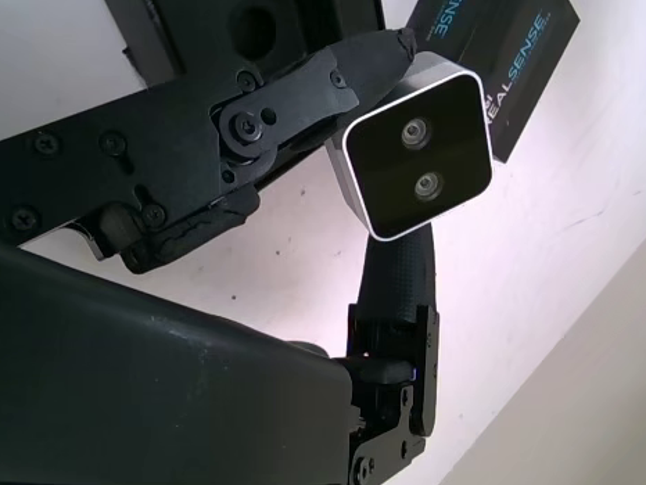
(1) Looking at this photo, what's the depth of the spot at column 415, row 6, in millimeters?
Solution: 273 mm.
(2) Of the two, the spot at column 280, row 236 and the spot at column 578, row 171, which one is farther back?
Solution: The spot at column 578, row 171.
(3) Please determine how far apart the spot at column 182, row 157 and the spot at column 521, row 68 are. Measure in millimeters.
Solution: 255 mm.
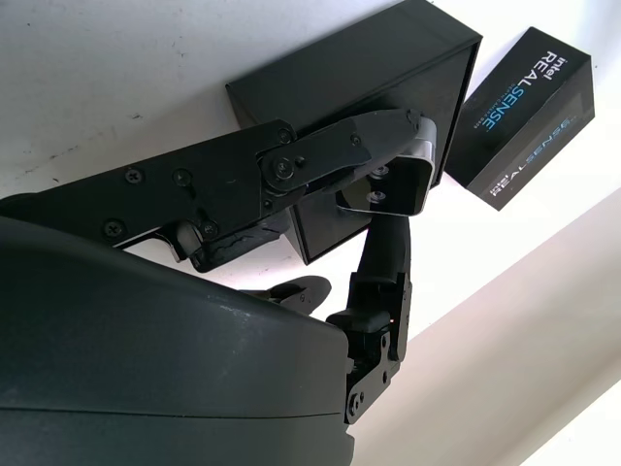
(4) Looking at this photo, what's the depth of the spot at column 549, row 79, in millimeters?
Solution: 209 mm.
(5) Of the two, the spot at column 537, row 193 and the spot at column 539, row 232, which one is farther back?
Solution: The spot at column 539, row 232.
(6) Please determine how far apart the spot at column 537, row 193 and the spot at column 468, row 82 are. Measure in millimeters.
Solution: 394 mm.
